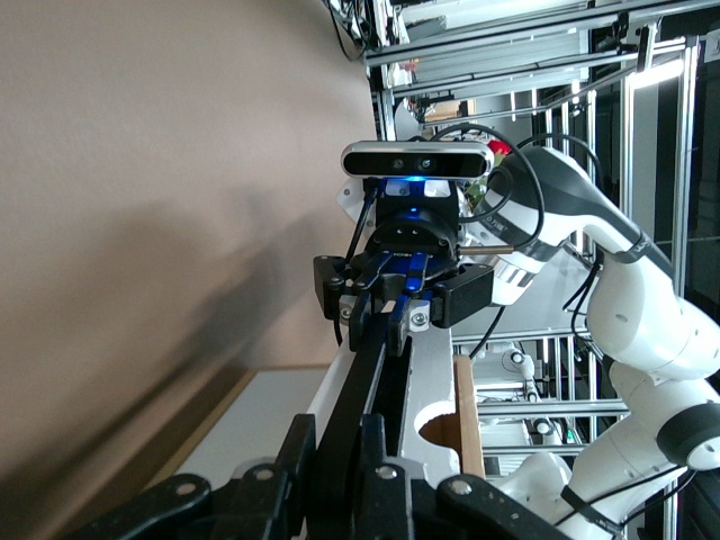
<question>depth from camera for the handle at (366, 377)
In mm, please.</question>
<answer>201 mm</answer>
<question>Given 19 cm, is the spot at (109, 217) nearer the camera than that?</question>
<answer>No</answer>
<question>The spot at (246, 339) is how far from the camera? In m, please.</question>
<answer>0.426 m</answer>
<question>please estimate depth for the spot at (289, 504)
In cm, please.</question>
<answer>12.1 cm</answer>
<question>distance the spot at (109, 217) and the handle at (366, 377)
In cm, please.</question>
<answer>19.0 cm</answer>
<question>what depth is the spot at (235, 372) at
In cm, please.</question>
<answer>40.1 cm</answer>
